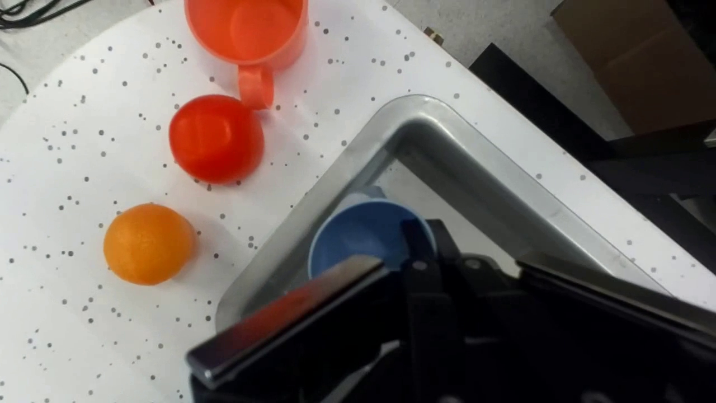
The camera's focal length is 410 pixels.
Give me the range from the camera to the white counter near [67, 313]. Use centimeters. About 23.7 cm.
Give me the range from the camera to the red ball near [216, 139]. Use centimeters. About 19.6 cm.
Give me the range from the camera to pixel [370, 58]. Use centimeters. About 22.5 cm.
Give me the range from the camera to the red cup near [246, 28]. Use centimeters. About 22.4 cm.
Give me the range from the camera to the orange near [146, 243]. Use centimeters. About 20.2 cm.
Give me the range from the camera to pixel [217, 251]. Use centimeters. About 23.3 cm.
